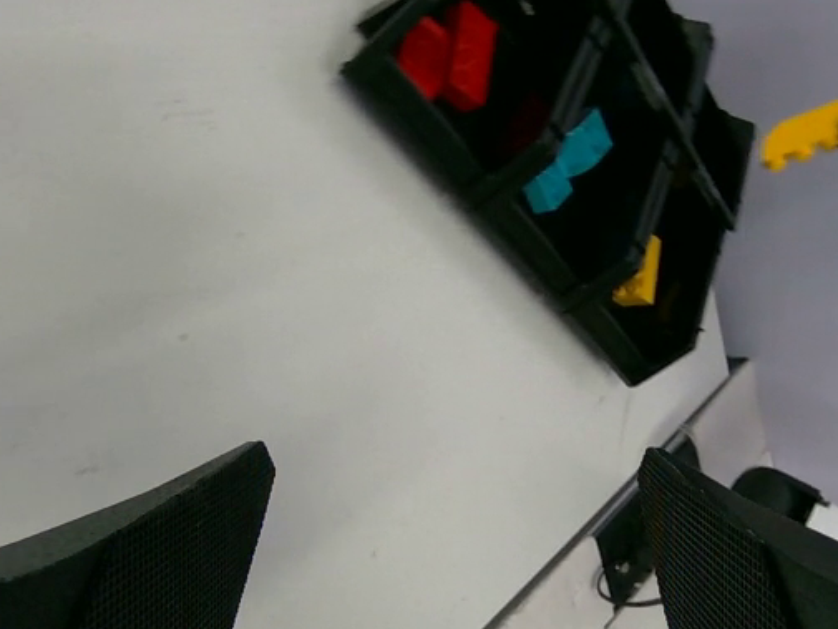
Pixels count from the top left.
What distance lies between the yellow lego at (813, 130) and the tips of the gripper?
Right now, the yellow lego at (813, 130) is 348 millimetres from the gripper tips.
